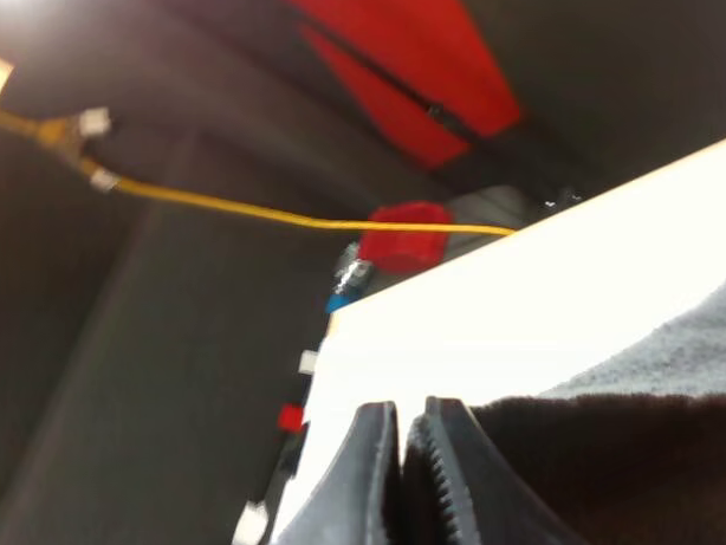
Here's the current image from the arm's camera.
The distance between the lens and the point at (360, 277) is 1.369 m.
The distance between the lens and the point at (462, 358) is 0.665 m.
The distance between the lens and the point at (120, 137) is 1.240 m.
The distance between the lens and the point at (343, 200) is 1.335 m.
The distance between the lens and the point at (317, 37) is 1.147 m.
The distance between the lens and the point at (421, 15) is 1.057 m.
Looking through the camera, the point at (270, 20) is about 1.150 m away.
